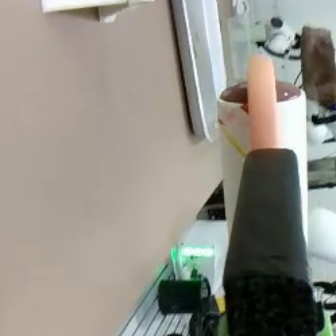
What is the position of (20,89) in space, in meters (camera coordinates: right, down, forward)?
(-0.127, -0.067, 0.404)

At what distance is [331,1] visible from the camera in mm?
3616

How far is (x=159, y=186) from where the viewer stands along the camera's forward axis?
71.5 cm

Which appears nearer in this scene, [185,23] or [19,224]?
[19,224]

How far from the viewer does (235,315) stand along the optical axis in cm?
10.2

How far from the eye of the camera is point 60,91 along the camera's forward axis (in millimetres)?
466

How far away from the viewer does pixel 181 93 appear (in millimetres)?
864

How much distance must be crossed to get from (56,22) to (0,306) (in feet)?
0.894

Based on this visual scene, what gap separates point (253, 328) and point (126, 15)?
0.601 metres

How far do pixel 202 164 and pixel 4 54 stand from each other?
621 mm

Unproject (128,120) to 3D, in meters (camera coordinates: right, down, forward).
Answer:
(-0.051, -0.060, 0.626)

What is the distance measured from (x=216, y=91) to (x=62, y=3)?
71.4 centimetres

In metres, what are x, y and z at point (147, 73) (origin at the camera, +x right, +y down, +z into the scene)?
(-0.031, -0.138, 0.708)

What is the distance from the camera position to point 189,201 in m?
0.843

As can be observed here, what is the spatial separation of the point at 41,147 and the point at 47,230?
0.073m

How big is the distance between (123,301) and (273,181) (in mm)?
444

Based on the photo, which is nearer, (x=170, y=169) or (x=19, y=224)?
(x=19, y=224)

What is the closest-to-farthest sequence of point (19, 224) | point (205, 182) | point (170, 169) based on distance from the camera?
point (19, 224) → point (170, 169) → point (205, 182)

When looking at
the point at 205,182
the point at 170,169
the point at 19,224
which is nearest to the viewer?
the point at 19,224

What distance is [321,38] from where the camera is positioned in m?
1.057

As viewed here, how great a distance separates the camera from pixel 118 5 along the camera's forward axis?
547 millimetres

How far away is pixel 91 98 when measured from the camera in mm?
529

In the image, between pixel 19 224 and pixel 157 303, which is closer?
pixel 19 224
